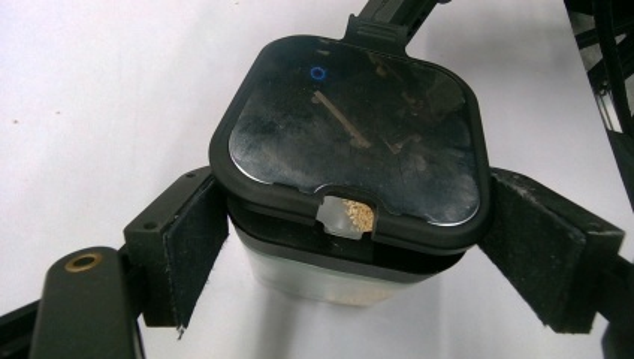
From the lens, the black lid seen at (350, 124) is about 0.086 m away.
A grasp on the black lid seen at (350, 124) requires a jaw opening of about 0.069 m.
